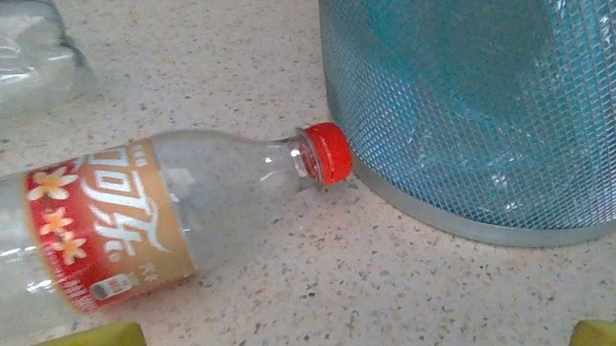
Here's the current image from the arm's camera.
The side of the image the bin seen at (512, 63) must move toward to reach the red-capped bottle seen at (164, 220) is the left.
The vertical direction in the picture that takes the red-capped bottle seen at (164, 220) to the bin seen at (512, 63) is up.
